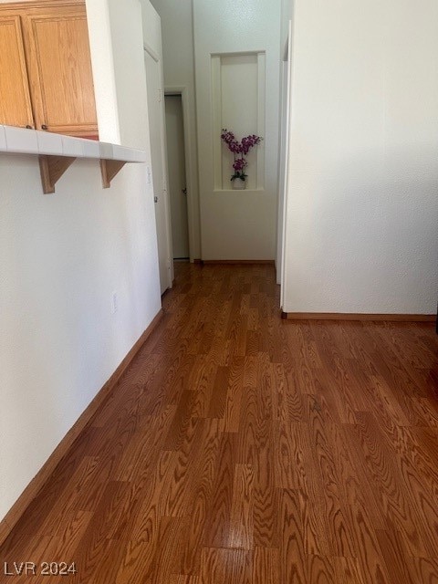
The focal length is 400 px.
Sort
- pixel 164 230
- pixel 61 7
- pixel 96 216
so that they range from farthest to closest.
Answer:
pixel 164 230 > pixel 61 7 > pixel 96 216

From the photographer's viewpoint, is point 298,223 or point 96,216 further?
point 298,223

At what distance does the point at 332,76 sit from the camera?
2.65 m

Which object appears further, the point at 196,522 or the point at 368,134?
the point at 368,134

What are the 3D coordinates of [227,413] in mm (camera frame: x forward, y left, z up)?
(1948, -42, -597)

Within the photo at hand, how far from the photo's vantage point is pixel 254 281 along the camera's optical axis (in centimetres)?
432

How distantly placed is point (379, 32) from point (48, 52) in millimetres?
2166

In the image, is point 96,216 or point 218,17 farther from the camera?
point 218,17

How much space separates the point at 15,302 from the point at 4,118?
2.12m

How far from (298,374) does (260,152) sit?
328 cm

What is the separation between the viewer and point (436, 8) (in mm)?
2484

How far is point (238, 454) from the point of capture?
65.4 inches

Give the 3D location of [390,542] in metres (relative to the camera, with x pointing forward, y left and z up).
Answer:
(1.26, -0.54, -0.79)

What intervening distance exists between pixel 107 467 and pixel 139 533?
37 centimetres

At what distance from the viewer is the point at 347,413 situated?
1.93 meters

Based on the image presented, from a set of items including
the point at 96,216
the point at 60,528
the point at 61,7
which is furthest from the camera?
the point at 61,7

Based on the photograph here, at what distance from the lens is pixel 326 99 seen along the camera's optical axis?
2691mm

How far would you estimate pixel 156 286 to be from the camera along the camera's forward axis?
3.22 meters

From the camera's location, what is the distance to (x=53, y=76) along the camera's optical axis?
105 inches

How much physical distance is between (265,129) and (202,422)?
379 cm

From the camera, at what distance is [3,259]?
131cm

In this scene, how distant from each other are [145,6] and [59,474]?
3300mm

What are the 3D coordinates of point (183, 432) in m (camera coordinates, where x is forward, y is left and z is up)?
(1.81, 0.16, -0.64)
